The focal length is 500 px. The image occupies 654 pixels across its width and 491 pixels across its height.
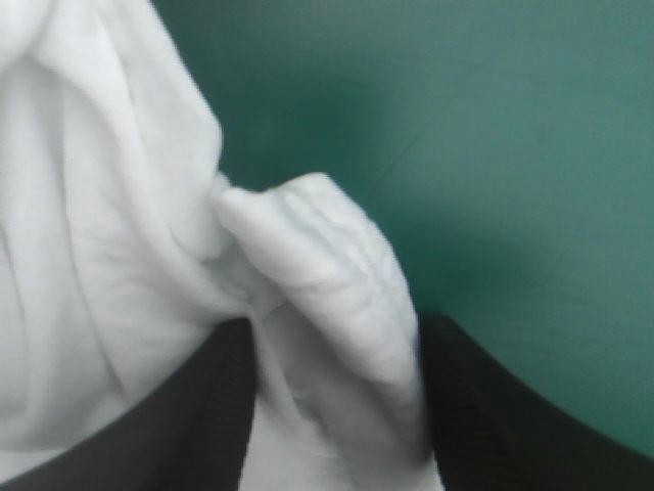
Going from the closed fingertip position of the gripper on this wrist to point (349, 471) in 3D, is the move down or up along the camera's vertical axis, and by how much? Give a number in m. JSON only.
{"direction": "down", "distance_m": 0.028}

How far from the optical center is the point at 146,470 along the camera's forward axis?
0.208 ft

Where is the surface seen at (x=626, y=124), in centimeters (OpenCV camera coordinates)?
(6.4, -2.1, 10.8)

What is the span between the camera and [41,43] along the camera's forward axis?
0.294ft

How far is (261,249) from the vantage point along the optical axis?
0.294ft

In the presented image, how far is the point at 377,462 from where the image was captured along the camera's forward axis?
0.118 metres

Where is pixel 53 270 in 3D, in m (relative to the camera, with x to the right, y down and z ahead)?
(-0.055, 0.010, 0.104)

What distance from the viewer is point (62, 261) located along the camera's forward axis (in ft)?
0.341

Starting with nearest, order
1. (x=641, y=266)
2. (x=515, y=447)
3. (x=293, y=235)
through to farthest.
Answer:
(x=515, y=447), (x=293, y=235), (x=641, y=266)

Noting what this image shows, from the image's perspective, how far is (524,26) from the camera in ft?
0.340

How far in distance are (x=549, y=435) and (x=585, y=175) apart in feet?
0.202

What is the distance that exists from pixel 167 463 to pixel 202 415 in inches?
0.65

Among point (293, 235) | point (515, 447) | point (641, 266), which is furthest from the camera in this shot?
point (641, 266)

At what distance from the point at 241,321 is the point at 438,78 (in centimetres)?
6.9

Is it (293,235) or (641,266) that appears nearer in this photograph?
(293,235)

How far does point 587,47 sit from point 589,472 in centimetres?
8.2

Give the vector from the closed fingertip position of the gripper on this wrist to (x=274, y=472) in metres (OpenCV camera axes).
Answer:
(-0.014, 0.029, 0.001)

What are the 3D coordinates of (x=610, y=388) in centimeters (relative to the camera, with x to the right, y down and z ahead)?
(6.9, 4.0, 12.3)

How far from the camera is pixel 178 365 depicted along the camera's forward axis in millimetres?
111

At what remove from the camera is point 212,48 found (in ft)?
0.341

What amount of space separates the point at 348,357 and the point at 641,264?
71mm

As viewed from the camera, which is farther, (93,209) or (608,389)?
(608,389)

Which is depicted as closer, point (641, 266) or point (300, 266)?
point (300, 266)

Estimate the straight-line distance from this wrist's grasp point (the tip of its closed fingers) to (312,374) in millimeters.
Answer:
10

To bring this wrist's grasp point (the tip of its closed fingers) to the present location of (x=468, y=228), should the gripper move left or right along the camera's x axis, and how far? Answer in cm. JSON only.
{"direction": "right", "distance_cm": 3.1}

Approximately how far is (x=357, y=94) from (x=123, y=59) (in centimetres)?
4.6

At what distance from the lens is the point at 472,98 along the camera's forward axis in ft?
0.351
